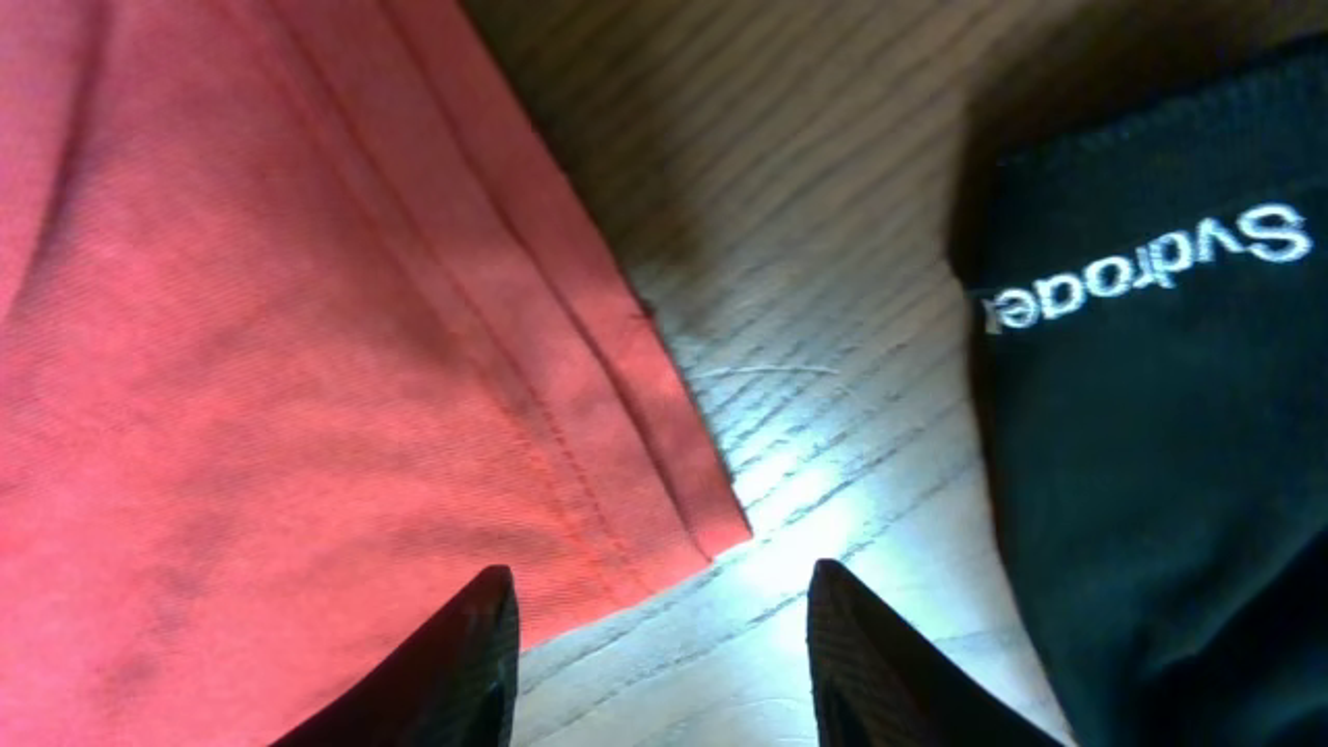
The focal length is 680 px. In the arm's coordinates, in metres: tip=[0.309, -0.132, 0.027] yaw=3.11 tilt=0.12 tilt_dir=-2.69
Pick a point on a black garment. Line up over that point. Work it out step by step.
Black garment: at (1163, 416)
Spot straight below the gripper: (635, 473)
Gap right in the picture: about 0.092 m
Gap up in the picture: about 0.017 m
Picture right, in the arm's axes = (cos(yaw), sin(yaw)) = (cos(3.11), sin(3.11)) = (-1.000, 0.032)
Picture up, in the arm's axes = (-sin(yaw), cos(yaw)) = (-0.032, -1.000)
Move = gap right * picture right + gap up * picture up = 0.092 * (-1.000, 0.032) + 0.017 * (-0.032, -1.000) = (-0.093, -0.014) m
Target = tip + move = (0.309, -0.132) + (-0.093, -0.014) = (0.216, -0.146) m
Length of the move = sqrt((-0.093)^2 + (-0.014)^2) = 0.094 m
Lined up before moving (within 0.02 m)? 0.094 >= 0.02, so no
